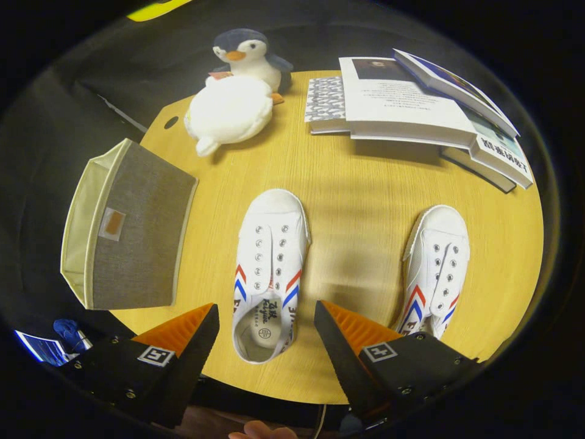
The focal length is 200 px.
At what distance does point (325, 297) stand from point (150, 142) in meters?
0.676

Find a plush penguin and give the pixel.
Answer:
(247, 58)

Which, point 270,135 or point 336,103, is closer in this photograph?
point 336,103

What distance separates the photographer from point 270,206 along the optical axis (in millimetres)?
227

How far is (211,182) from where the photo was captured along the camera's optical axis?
1.124 feet

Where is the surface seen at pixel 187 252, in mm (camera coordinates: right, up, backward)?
(-181, -65, -310)

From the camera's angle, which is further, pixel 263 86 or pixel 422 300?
pixel 263 86

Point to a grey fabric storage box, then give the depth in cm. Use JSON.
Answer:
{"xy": [132, 229], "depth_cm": 20.9}

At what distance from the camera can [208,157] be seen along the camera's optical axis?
14.44 inches

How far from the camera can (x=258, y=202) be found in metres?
0.233

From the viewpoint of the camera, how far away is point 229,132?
279 mm

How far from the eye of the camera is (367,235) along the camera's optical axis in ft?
0.815

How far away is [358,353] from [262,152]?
1.132ft

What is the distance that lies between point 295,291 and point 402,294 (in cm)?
14.4

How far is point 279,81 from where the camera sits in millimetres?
320

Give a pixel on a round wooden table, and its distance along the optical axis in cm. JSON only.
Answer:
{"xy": [358, 183], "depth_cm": 27.3}

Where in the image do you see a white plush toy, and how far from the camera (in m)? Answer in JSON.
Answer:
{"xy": [230, 110], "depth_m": 0.256}

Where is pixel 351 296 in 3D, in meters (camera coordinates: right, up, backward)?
(0.078, -0.110, -0.229)

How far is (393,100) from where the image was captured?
0.185m

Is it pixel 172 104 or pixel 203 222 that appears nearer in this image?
pixel 203 222

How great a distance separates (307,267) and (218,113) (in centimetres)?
29.6
